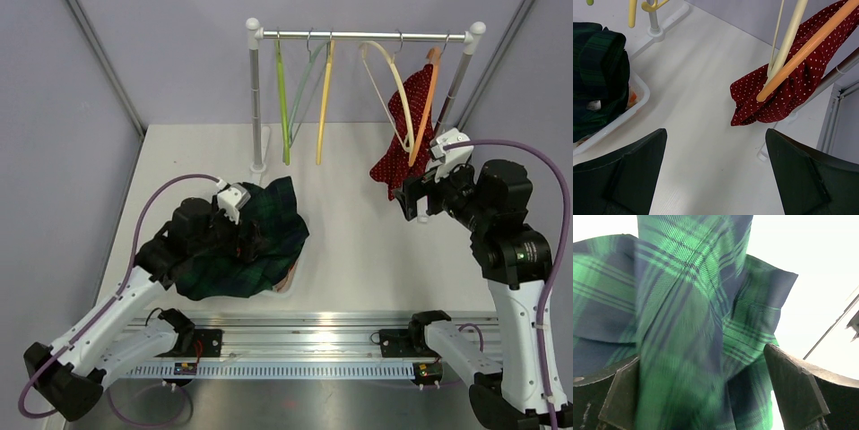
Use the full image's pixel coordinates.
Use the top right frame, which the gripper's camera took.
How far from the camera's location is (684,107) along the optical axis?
0.547 m

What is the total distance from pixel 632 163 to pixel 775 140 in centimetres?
9.4

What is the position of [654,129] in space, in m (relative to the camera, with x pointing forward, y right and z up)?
(0.508, -0.185, -0.057)

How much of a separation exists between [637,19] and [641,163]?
0.710 m

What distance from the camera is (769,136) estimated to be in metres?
0.143

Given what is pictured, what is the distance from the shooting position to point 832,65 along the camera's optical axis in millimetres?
644

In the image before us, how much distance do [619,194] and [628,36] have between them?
2.208 ft

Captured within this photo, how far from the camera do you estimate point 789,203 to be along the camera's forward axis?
0.103 m

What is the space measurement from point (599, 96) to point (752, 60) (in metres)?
0.506

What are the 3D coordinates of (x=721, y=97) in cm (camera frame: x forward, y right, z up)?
(58.1, 1.4, 3.8)

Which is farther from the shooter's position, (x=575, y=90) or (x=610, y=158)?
(x=575, y=90)

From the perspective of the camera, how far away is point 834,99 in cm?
67.6

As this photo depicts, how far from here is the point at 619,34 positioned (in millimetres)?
343

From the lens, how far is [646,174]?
0.357 feet

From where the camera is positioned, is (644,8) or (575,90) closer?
(575,90)

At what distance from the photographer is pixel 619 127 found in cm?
49.0

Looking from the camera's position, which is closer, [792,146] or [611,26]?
[792,146]
